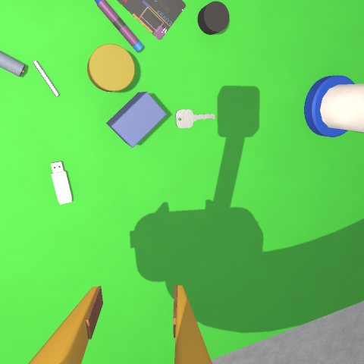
What's the camera's distance to the block at (136,118), in inches? Roughly is fine.
Answer: 14
How far off is the spot at (28,117) from whoever took this picture, in inches? Roughly is fine.
Answer: 15
What depth would a depth sensor at the camera report for the cylinder at (111,68), in inches? Roughly is fine.
Answer: 14
